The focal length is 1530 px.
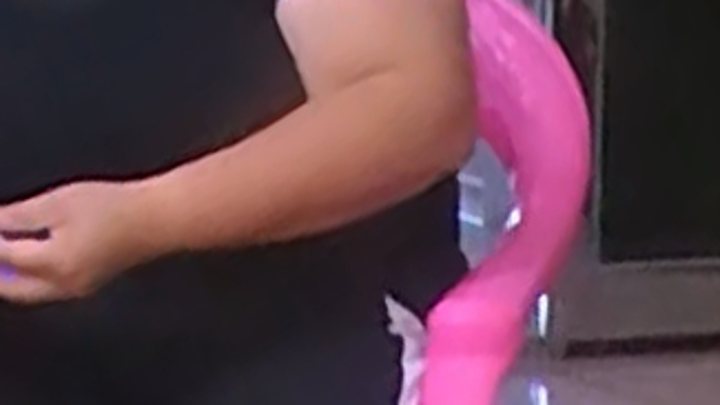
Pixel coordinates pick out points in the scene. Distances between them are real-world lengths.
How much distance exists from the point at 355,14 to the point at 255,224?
0.170 meters

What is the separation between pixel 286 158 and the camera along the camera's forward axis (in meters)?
1.131

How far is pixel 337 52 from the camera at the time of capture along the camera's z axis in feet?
3.708

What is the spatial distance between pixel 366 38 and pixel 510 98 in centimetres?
30.3

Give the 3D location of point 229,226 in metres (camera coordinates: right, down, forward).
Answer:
(-0.096, 0.018, 1.131)

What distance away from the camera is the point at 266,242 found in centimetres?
114.8

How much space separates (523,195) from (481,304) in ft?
0.815

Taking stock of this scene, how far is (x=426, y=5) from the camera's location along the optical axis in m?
1.139

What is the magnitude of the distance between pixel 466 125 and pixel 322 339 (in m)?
0.212

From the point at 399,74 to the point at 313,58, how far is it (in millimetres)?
74

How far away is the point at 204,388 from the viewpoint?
3.643 feet

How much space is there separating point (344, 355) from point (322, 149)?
6.08 inches

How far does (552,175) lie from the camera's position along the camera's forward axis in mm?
1400

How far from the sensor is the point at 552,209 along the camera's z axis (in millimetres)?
1368

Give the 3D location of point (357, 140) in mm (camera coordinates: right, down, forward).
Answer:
(-2, -46, 1162)

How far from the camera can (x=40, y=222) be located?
3.425 feet

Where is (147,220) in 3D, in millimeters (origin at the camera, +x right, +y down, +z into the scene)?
(-151, 12, 1081)

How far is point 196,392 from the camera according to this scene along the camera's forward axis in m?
1.109
